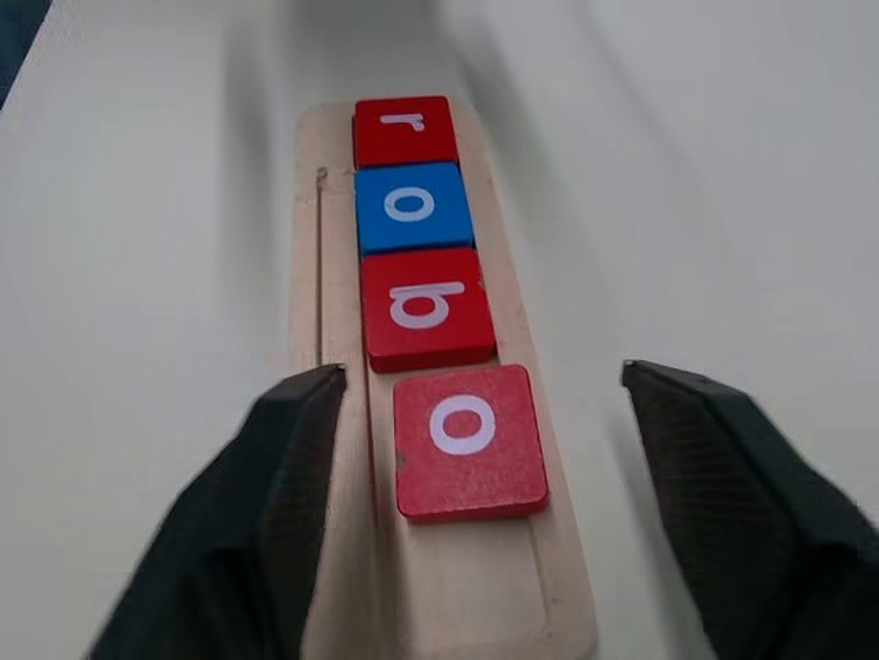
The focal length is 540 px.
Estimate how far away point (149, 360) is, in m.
0.141
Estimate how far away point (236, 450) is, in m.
0.071
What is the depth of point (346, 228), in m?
0.159
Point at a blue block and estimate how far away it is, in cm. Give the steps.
Location: (414, 206)
Opposite edges: (357, 212), (466, 203)
Span in pixels = sqrt((466 - 357)**2 + (212 - 203)**2) = 109 px
True span ~ 3.1 cm
Distance = focal length * true span / span in pixels = 540 * 3.1 / 109 = 15.4 cm
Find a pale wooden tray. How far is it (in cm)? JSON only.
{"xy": [496, 590], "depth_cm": 11.1}
